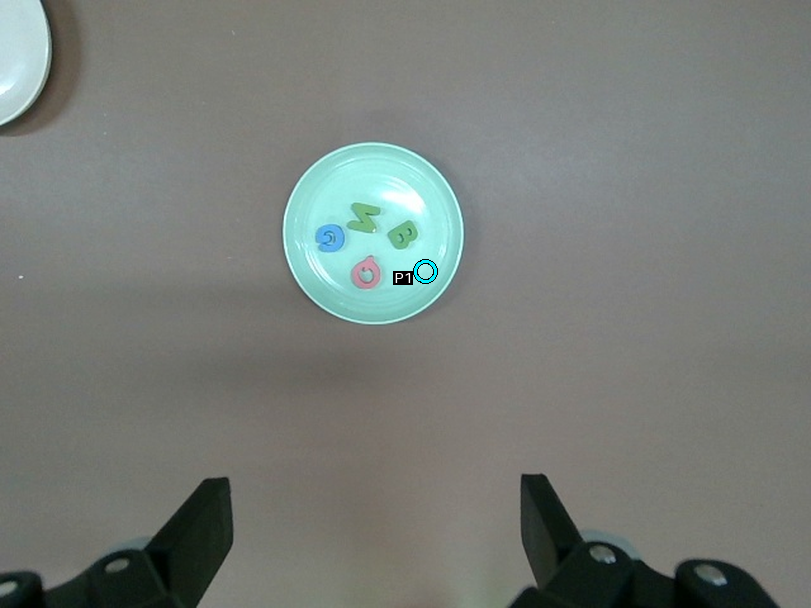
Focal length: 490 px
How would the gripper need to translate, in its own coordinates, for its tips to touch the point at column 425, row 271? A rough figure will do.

right by 3 centimeters; up by 5 centimeters; forward by 41 centimeters

